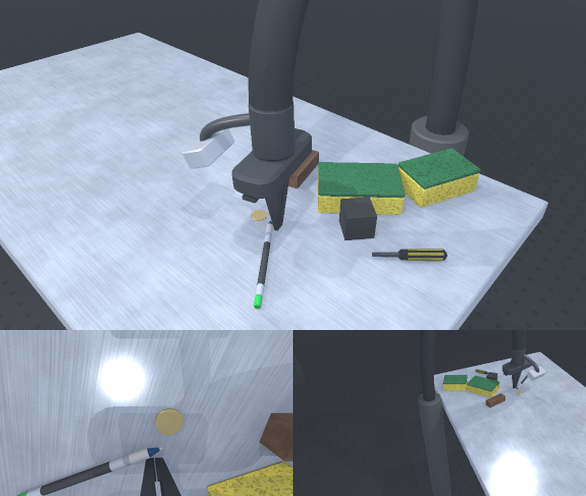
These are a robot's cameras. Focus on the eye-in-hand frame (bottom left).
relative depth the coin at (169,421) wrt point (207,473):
-2.4 cm
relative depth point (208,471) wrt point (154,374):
3.5 cm
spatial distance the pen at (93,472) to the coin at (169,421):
7.2 cm
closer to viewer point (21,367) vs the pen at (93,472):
point (21,367)
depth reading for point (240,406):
9.9 cm
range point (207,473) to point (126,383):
10.5 cm
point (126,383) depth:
9.0 cm
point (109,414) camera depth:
9.8 cm
